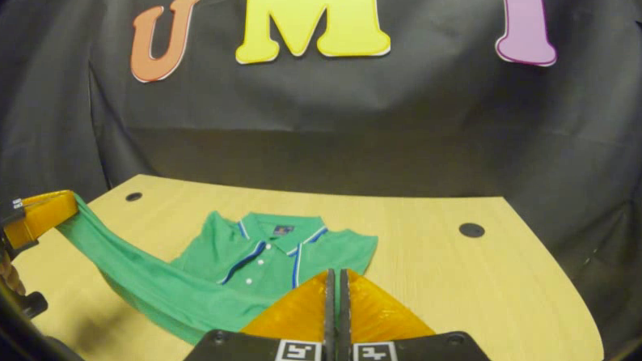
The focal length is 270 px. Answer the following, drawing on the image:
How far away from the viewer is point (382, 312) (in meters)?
0.099

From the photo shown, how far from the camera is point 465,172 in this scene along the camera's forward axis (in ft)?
1.666

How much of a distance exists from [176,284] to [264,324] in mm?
317

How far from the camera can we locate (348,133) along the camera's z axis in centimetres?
52.0

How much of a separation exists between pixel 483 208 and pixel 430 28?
0.451 metres

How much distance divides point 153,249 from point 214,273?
0.171 metres

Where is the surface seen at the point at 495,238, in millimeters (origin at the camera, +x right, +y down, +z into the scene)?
(324, 133, 398)

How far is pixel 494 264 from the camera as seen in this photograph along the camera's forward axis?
33.8cm

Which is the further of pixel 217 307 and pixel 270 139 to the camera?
pixel 270 139

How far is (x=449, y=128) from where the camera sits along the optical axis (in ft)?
1.519

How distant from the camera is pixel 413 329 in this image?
8.3cm

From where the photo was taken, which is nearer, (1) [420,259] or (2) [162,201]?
(1) [420,259]

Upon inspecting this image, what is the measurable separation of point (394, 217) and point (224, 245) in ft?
1.108

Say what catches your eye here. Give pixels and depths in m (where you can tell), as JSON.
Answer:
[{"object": "blue-and-white trimmed collar", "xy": [274, 242], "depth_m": 0.441}, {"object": "table", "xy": [492, 298], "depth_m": 0.276}, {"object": "band", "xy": [145, 273]}]

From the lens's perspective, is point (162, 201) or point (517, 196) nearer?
point (517, 196)

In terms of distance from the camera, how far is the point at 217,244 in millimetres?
428

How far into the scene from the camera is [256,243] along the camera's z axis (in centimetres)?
43.7

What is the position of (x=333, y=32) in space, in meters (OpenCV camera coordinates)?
(0.020, -0.334, 0.441)
